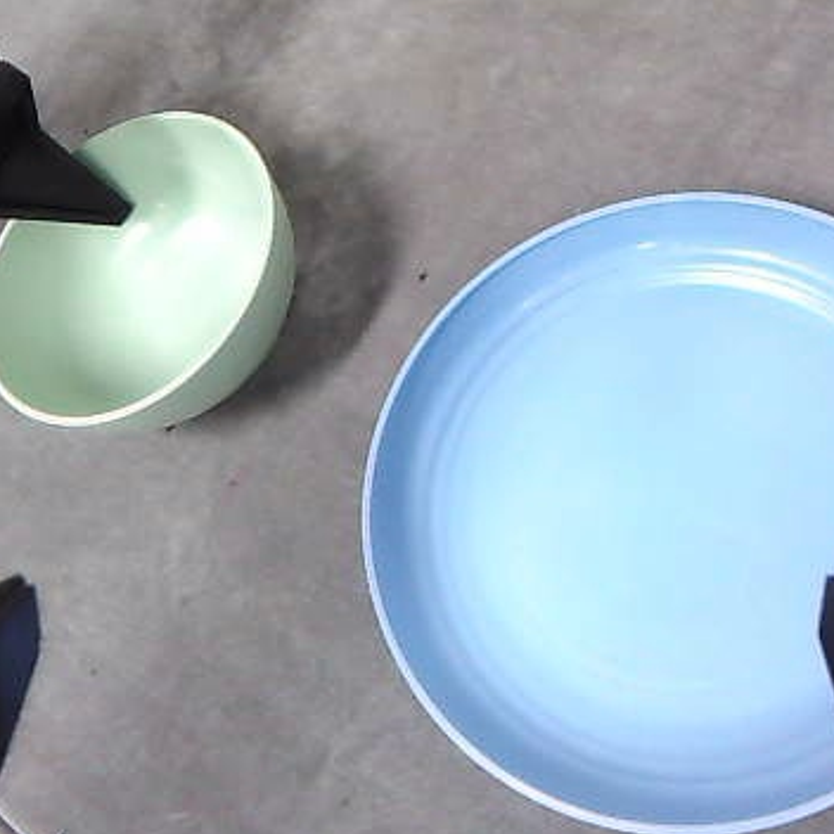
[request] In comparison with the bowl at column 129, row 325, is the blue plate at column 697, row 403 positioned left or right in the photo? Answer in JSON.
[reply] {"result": "right"}
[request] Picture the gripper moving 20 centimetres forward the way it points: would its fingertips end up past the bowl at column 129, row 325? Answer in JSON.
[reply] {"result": false}
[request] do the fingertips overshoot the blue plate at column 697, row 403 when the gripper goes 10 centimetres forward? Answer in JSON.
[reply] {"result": false}
